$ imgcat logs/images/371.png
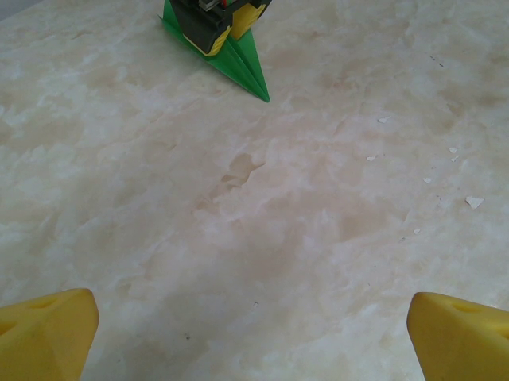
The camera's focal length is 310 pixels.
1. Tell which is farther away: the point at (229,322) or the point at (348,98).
The point at (348,98)
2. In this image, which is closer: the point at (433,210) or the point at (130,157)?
The point at (433,210)
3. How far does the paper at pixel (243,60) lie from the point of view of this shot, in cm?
Around 33.9 cm
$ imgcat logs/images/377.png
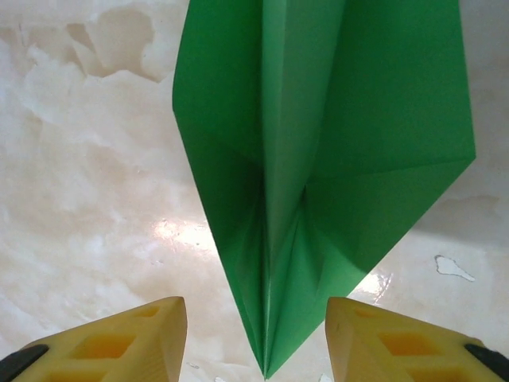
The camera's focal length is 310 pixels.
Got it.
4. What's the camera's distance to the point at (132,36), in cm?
Around 12.4 cm
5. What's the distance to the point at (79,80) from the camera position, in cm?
Around 13.5 cm
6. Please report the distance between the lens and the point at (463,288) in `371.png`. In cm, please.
Around 24.6 cm
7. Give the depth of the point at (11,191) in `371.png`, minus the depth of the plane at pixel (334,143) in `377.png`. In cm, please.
20.0 cm
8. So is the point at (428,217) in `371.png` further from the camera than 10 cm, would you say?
Yep
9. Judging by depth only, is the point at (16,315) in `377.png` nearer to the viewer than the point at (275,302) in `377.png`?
Nope
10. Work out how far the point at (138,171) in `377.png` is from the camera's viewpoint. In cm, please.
Around 14.0 cm
